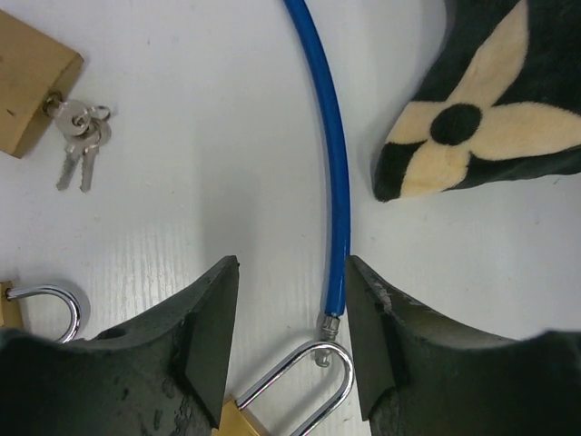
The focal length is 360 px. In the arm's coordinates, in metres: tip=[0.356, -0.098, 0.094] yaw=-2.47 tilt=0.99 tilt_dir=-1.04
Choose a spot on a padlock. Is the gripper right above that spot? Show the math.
Padlock: at (237, 422)
Where the gripper would land: (265, 259)
Error right in the picture ~ -0.018 m
Error up in the picture ~ -0.094 m
Picture right, in the arm's axes = (cos(yaw), sin(yaw)) = (cos(-2.47), sin(-2.47)) = (-0.783, -0.622)
Picture up, in the arm's axes = (-sin(yaw), cos(yaw)) = (0.622, -0.783)
Move = error right * picture right + error up * picture up = -0.018 * (-0.783, -0.622) + (-0.094) * (0.622, -0.783) = (-0.044, 0.085) m
New position = tip + move = (0.356, -0.098) + (-0.044, 0.085) = (0.312, -0.013) m
Length of the move = sqrt((-0.044)**2 + 0.085**2) = 0.096 m
Lined up (within 0.02 m)? 0.096 >= 0.02, so no
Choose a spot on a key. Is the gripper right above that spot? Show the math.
Key: at (92, 150)
Where the gripper would land: (265, 259)
Error right in the picture ~ -0.103 m
Error up in the picture ~ 0.064 m
Picture right, in the arm's axes = (cos(yaw), sin(yaw)) = (cos(-2.47), sin(-2.47)) = (-0.783, -0.622)
Picture up, in the arm's axes = (-sin(yaw), cos(yaw)) = (0.622, -0.783)
Move = error right * picture right + error up * picture up = -0.103 * (-0.783, -0.622) + 0.064 * (0.622, -0.783) = (0.120, 0.014) m
New position = tip + move = (0.356, -0.098) + (0.120, 0.014) = (0.476, -0.084) m
Length of the move = sqrt(0.120**2 + 0.014**2) = 0.121 m
Lined up (within 0.02 m)? 0.121 >= 0.02, so no
